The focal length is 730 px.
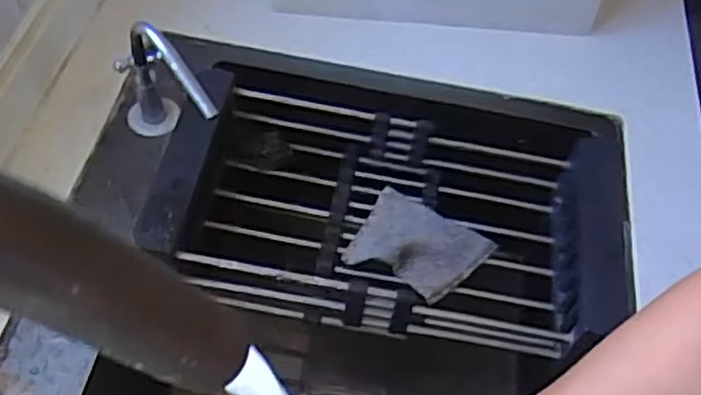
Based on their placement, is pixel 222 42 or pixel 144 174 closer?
pixel 144 174

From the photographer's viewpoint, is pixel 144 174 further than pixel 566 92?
No

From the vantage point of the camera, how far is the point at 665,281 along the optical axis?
0.644m

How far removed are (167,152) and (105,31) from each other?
14.7 centimetres

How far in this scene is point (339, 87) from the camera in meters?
0.664

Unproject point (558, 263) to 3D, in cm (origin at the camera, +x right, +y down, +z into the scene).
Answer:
(18.8, 6.0, 65.6)

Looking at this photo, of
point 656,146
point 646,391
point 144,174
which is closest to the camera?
point 646,391

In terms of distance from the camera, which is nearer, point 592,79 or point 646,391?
point 646,391

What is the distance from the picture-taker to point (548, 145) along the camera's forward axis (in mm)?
670

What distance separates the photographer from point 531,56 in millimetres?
707

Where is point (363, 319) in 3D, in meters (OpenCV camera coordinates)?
(0.010, 0.100, 0.595)

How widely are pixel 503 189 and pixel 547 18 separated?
17.6cm

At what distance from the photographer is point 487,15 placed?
27.82 inches

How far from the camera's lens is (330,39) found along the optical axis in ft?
2.269

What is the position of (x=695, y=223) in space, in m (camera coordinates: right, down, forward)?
(0.306, 0.023, 0.643)

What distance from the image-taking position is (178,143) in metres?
0.604

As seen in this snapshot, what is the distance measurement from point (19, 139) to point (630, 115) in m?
0.551

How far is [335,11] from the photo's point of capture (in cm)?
70.2

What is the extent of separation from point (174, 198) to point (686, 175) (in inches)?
17.66

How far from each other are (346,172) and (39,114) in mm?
283

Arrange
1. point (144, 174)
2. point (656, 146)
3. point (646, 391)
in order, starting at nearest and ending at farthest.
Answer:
point (646, 391) < point (144, 174) < point (656, 146)

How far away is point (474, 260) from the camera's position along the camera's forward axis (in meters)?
0.650

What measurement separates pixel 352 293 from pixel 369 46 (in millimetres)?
251
